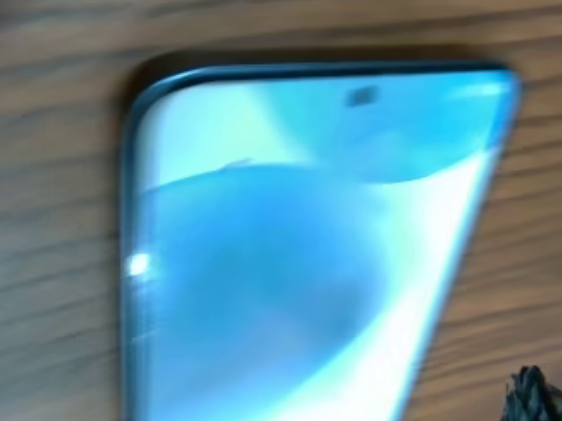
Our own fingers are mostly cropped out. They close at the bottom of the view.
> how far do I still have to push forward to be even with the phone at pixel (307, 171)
0.7 inches.
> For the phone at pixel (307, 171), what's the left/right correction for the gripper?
0.4 inches to the right.
